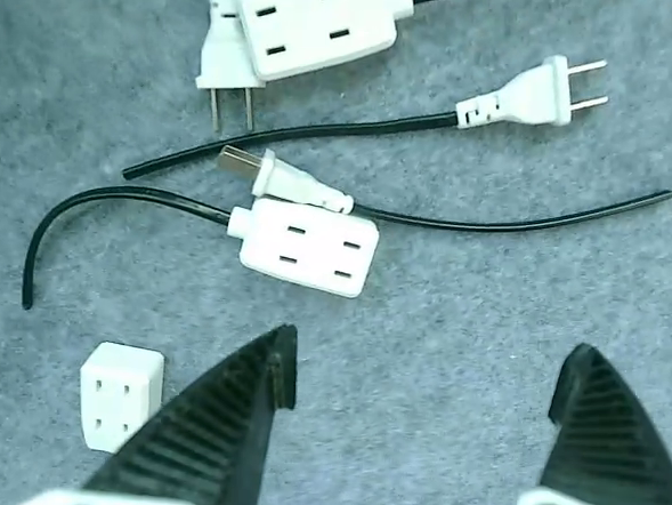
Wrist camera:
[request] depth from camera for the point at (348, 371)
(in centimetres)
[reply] 24.0 cm, roughly.
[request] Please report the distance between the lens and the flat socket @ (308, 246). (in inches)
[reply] Looks like 7.8 in.
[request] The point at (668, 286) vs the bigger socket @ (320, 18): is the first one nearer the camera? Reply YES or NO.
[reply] NO
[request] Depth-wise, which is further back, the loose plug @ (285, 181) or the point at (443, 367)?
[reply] The point at (443, 367), by depth.
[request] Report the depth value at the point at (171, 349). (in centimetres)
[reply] About 23.7 cm from the camera.
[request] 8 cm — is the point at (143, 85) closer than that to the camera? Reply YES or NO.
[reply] NO
